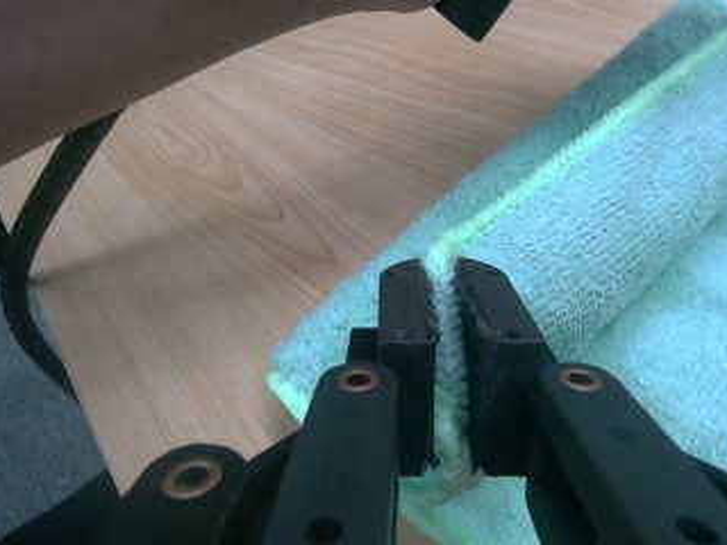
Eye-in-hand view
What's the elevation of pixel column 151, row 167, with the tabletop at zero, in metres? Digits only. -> 0.000
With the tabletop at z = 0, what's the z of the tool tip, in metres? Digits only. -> 0.042
